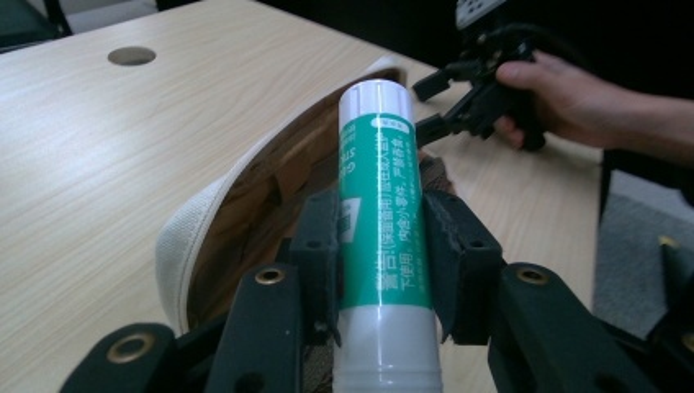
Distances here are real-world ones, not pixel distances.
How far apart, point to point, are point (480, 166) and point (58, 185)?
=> 36.3cm
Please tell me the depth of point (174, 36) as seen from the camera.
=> 45.7cm
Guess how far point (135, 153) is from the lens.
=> 30.3cm
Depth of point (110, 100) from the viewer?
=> 34.7cm
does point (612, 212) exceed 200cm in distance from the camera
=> no
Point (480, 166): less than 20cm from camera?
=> no
